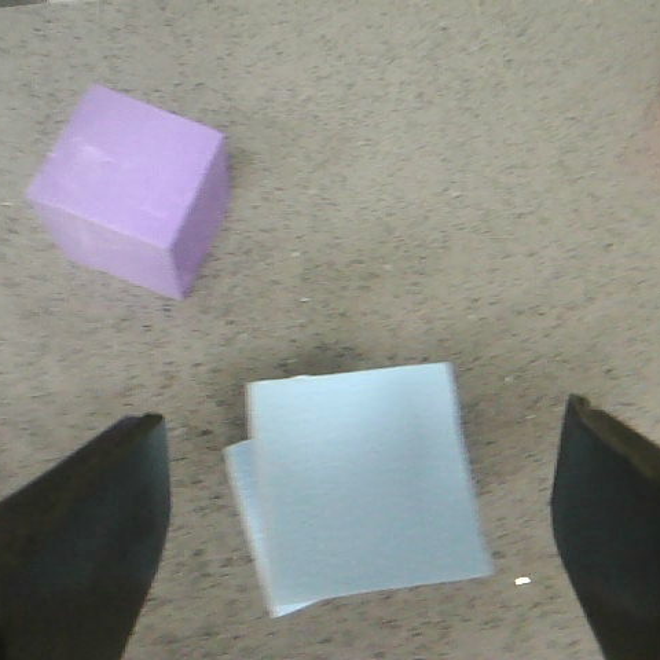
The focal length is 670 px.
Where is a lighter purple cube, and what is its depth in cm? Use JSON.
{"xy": [129, 193], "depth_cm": 27.0}
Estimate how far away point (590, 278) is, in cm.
36.3
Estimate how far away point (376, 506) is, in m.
0.184
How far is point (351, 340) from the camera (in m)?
0.328
